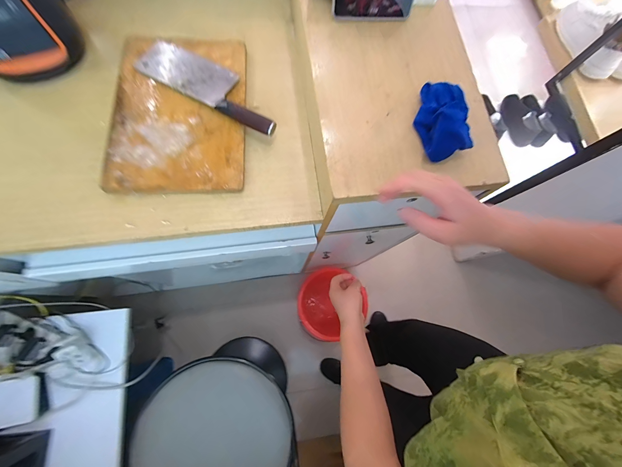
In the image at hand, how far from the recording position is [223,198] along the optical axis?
19.10 inches

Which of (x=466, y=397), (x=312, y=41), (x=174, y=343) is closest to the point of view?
(x=466, y=397)

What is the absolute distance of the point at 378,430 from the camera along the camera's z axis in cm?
36.7

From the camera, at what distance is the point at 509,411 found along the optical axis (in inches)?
9.28

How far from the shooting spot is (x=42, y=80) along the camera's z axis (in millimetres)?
520

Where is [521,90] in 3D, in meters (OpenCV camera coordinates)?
(1.655, -1.124, 2.087)

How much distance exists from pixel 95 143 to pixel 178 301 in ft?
2.945

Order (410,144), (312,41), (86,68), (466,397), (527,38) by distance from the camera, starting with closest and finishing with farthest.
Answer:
(466,397) → (410,144) → (312,41) → (86,68) → (527,38)

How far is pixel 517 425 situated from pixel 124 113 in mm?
692

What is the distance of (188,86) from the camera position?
50.9 centimetres

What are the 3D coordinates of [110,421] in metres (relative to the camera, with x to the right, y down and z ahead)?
(-0.591, 0.553, 0.781)

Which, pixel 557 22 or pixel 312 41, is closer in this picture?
pixel 312 41

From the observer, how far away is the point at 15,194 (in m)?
0.452

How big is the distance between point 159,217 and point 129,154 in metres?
0.126

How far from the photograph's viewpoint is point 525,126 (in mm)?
1236

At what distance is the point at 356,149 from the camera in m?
0.423

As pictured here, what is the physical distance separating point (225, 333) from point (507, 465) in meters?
1.368

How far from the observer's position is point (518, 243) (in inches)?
12.43

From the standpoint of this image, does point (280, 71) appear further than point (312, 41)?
Yes

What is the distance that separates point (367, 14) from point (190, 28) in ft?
1.272

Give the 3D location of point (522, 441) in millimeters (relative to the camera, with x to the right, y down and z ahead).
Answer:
(168, 165, 210)

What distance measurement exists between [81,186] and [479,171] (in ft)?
2.223

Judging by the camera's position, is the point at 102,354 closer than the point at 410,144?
No
